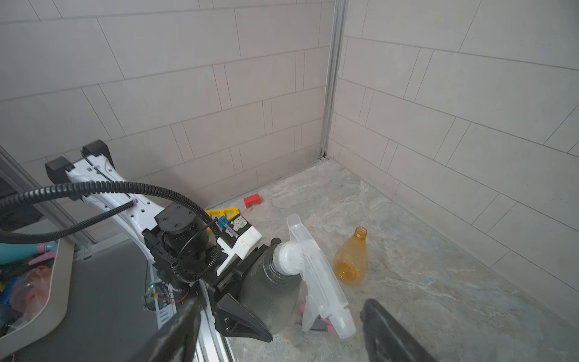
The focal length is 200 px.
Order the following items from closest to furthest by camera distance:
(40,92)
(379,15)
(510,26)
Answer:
1. (510,26)
2. (40,92)
3. (379,15)

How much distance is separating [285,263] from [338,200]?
62.9 centimetres

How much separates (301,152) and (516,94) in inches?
26.97

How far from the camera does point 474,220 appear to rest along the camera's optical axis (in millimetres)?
596

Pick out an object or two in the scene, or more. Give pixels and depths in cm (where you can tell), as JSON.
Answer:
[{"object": "orange bottle", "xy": [350, 260], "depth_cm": 52.6}, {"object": "white spray nozzle", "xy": [313, 275], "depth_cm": 18.0}, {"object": "pink-and-grey nozzle", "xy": [316, 324]}]

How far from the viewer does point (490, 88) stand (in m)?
0.473

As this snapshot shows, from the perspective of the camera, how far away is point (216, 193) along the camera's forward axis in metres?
0.864

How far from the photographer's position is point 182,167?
0.731 meters

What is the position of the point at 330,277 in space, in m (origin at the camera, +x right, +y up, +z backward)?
(0.043, -0.069, -0.175)

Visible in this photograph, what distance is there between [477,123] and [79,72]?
0.982 meters

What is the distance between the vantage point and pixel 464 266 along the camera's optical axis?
23.31 inches

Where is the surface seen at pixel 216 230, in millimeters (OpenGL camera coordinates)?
(-91, -50, -288)

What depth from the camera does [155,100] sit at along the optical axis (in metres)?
0.584

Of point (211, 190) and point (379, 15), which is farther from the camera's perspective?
point (211, 190)

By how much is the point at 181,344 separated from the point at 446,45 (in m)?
0.746

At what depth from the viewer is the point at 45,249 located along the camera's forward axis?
1.972 feet

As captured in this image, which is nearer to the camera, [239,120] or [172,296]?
[172,296]

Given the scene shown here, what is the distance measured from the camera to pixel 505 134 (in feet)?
1.567
